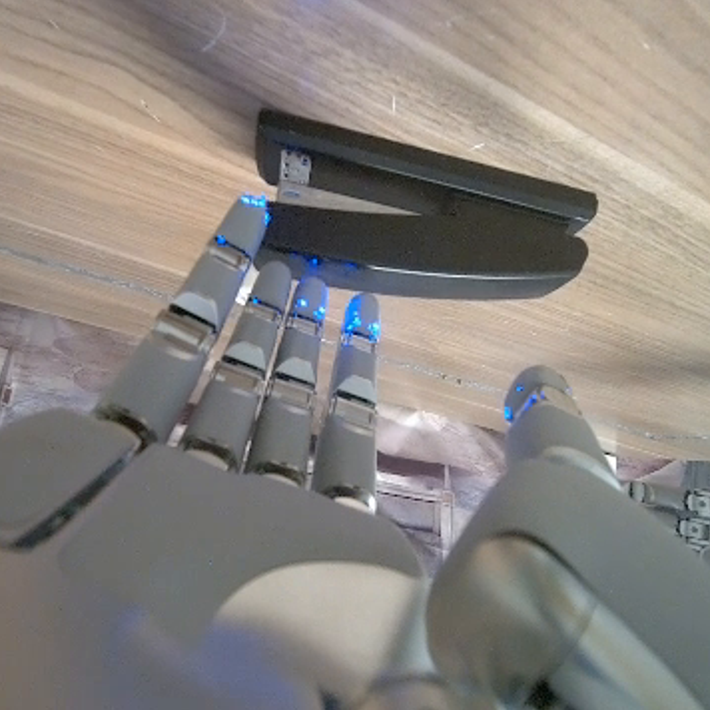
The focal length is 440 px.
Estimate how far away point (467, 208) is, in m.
0.19
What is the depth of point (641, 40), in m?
0.13
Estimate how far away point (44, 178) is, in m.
0.27
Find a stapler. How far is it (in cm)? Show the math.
Location: (439, 212)
Opposite edges: (277, 191), (580, 269)
Span in the image = √((580 − 277)² + (269 − 191)²) = 313 px
True span ≈ 13.5 cm
Depth = focal length × true span ÷ span in the image = 440 × 13.5 ÷ 313 = 19.0 cm
